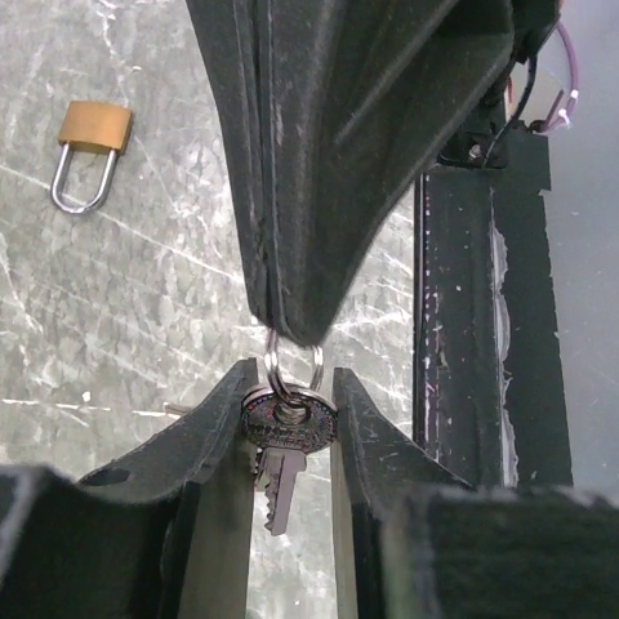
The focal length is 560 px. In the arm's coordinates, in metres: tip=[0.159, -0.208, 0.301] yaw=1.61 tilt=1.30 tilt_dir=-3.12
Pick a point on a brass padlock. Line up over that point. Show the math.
Brass padlock: pixel (94, 129)
Where the gripper would land: (300, 378)
Error right in the image ≈ -0.188 m
Error up in the image ≈ 0.306 m
Image right, in the arm's axes = (cos(yaw), sin(yaw)) = (cos(1.61), sin(1.61)) = (-0.039, 0.999)
Image up, in the arm's axes = (-sin(yaw), cos(yaw)) = (-0.999, -0.039)
Move = error right * image right + error up * image up = -0.188 * (-0.039, 0.999) + 0.306 * (-0.999, -0.039) = (-0.298, -0.200) m
Target = tip + move = (0.159, -0.208) + (-0.298, -0.200) = (-0.139, -0.408) m
Length of the move = sqrt((-0.298)^2 + (-0.200)^2) = 0.359 m
Lined up to begin with (within 0.02 m)? 0.359 >= 0.02, so no
